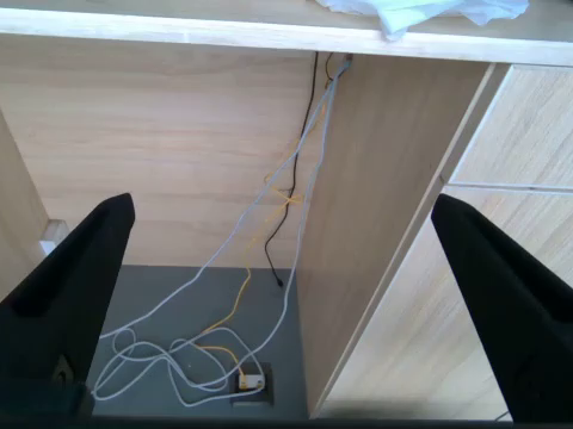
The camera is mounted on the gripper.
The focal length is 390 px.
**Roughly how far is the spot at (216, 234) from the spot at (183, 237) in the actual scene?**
10.0 cm

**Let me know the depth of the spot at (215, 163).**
98.0 cm

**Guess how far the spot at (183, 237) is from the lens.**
115.7 cm

